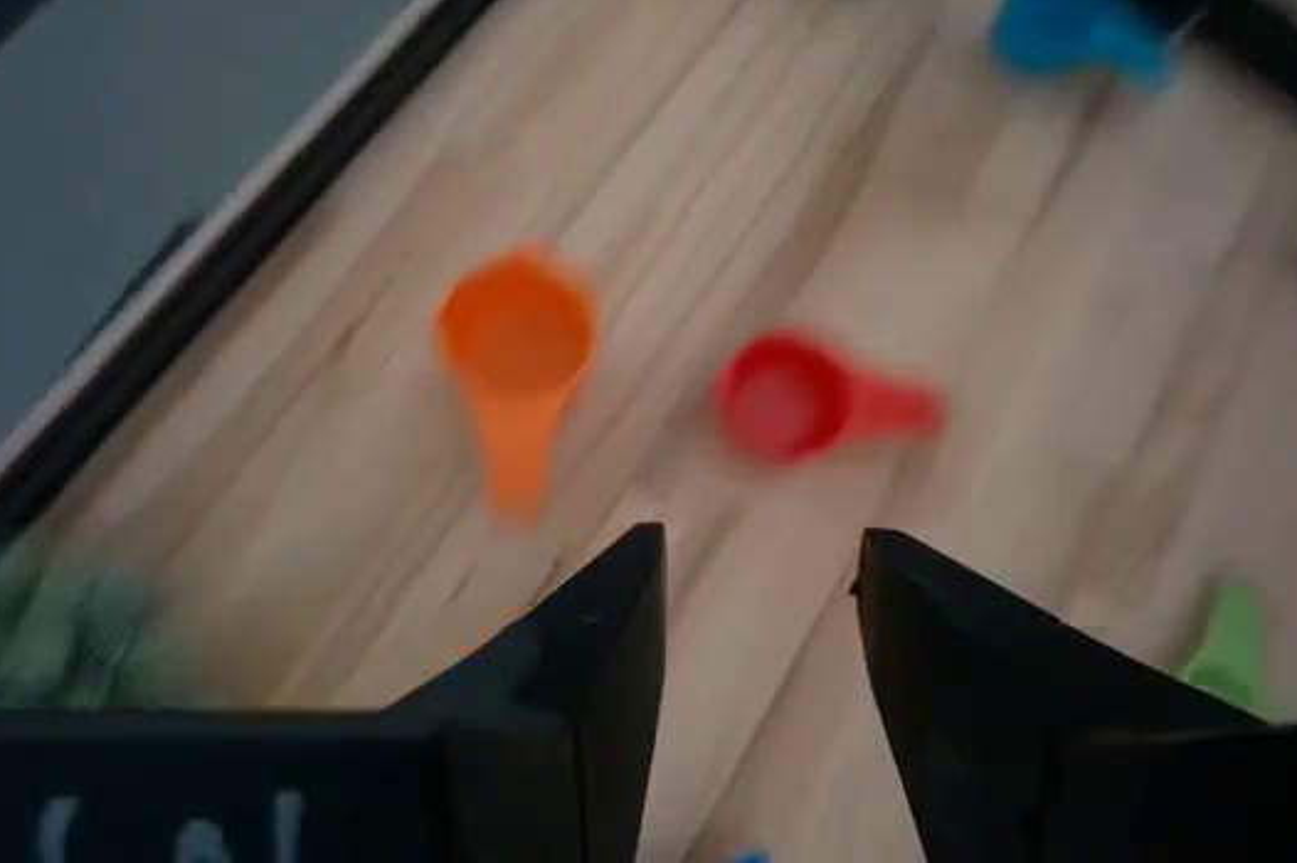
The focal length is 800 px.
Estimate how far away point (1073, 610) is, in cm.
50.4
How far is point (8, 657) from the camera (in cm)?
29.3
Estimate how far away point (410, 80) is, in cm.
50.0
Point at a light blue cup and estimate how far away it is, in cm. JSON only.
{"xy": [1071, 25], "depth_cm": 58.0}
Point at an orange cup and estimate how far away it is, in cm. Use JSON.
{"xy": [516, 319], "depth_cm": 46.2}
